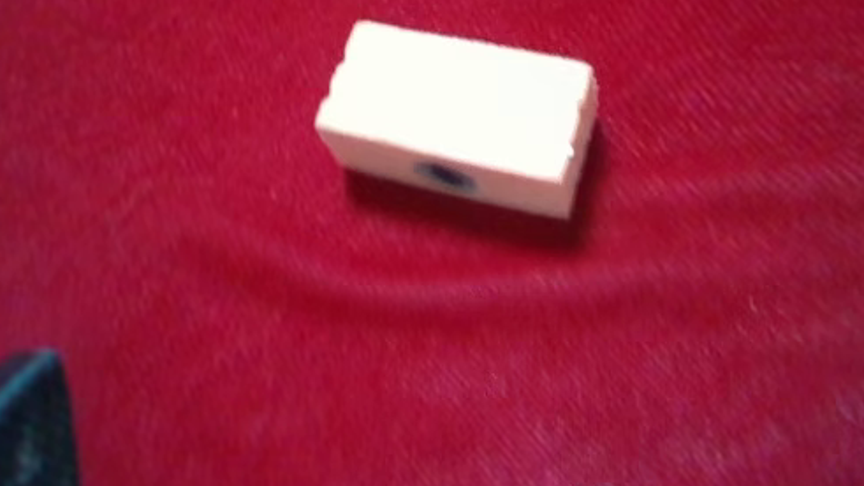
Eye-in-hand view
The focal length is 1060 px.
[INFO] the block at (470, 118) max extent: 64 mm
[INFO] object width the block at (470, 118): 40 mm
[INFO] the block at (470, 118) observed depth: 251 mm
